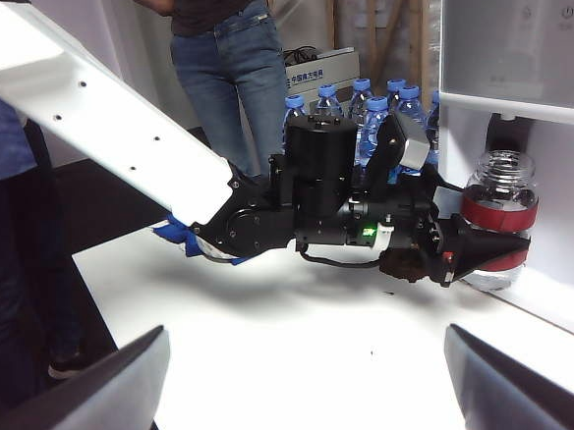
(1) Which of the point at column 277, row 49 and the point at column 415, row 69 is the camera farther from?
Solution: The point at column 415, row 69.
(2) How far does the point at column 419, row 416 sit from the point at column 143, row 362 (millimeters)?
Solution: Approximately 358mm.
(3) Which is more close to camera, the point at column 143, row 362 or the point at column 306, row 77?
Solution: The point at column 143, row 362.
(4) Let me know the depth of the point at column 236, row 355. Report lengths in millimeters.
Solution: Approximately 483mm.
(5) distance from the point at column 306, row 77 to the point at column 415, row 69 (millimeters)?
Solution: Approximately 528mm.
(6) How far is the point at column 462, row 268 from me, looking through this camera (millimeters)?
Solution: Approximately 385mm.
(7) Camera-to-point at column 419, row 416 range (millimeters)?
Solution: Approximately 387mm.
